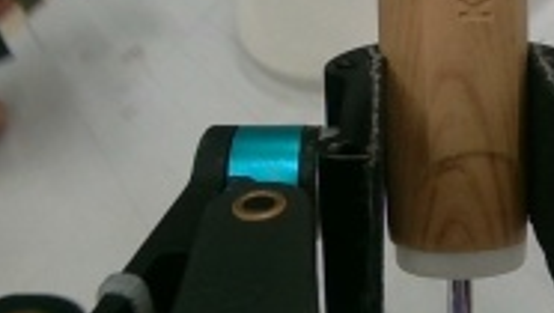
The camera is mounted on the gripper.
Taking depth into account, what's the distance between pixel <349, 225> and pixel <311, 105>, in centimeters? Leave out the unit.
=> 23.2
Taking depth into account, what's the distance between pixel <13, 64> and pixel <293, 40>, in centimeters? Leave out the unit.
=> 29.2
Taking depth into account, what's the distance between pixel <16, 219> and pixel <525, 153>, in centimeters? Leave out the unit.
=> 34.9
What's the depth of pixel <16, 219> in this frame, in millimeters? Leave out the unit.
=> 392
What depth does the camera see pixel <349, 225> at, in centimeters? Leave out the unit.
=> 7.5
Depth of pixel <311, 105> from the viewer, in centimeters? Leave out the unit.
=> 30.5
